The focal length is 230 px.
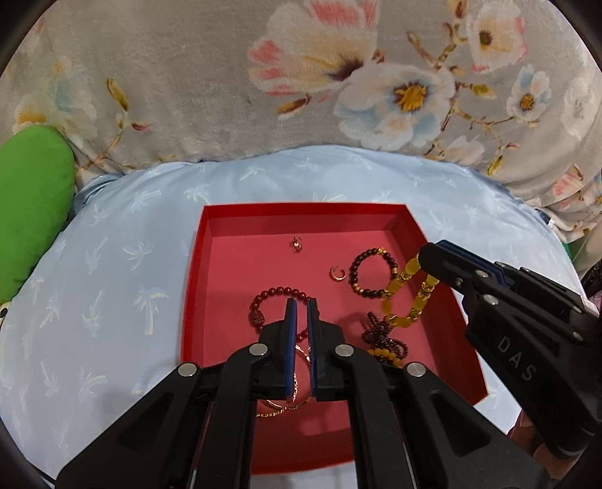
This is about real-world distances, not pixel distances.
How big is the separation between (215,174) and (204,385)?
1.041 feet

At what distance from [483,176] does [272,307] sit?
0.565 metres

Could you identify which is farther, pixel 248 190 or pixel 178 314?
pixel 248 190

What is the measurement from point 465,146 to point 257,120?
43.9 cm

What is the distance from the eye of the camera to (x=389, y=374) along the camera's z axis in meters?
0.070

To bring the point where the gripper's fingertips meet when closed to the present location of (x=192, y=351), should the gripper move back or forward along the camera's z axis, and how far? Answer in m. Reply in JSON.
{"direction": "forward", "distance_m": 0.022}

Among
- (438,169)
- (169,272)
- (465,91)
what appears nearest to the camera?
(169,272)

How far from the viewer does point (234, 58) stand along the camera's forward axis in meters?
0.228

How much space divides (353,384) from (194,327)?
151 mm

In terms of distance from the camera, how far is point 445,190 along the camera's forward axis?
0.337m

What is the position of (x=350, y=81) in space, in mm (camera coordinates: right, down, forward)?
(73, -245, 281)

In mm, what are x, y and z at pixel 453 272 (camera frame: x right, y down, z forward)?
(79, 15, 102)

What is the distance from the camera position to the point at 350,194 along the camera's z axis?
309 mm

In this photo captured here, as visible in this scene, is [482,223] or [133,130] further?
[482,223]

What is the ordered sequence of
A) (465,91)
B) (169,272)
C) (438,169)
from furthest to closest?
(438,169) > (465,91) > (169,272)

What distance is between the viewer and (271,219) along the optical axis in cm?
25.6

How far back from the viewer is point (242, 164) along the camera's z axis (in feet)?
1.142

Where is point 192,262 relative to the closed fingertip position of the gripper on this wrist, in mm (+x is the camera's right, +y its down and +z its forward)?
(-93, -19, 53)

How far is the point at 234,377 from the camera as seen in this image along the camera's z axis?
0.063 meters

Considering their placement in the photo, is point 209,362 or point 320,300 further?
point 320,300

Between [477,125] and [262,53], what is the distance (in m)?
0.431

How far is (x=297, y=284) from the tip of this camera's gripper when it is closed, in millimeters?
106

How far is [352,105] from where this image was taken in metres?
0.321

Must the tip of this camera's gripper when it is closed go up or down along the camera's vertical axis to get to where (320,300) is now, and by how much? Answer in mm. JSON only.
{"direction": "down", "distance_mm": 22}

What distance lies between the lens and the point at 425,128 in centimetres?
36.2

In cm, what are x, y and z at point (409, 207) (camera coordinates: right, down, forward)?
(16.0, -5.5, 31.4)

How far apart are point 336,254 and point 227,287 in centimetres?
12.8
